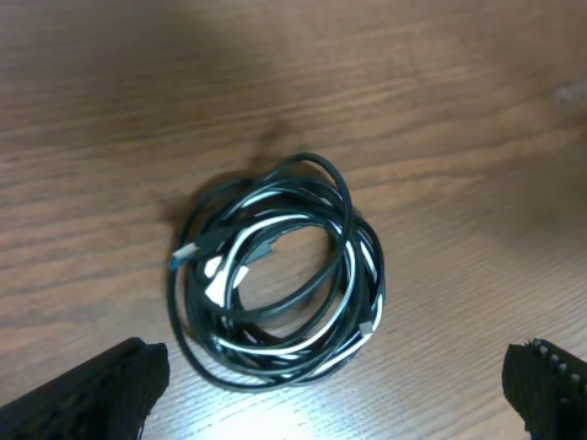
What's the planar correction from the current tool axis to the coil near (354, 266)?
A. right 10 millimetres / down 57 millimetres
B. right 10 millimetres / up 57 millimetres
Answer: A.
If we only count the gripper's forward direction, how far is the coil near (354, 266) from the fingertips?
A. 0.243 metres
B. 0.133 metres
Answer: B.
